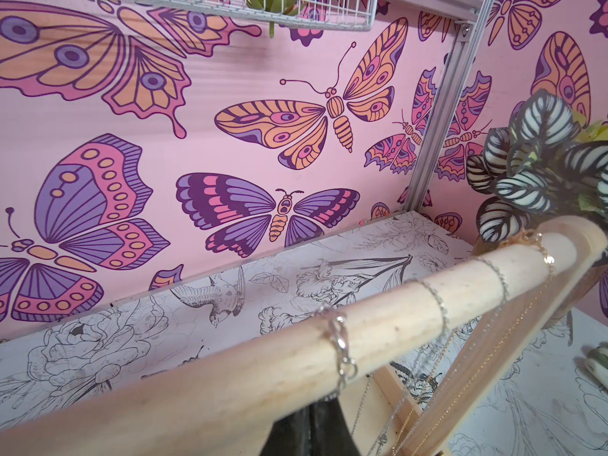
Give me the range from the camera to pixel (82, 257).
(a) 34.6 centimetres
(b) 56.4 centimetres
a

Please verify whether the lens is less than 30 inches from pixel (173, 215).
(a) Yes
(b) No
a

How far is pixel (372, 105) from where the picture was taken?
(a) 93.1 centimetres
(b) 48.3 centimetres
b

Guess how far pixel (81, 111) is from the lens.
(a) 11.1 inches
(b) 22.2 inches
a

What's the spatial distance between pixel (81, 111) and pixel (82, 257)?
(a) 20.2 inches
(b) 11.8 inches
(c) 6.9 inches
c

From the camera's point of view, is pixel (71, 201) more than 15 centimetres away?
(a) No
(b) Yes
b

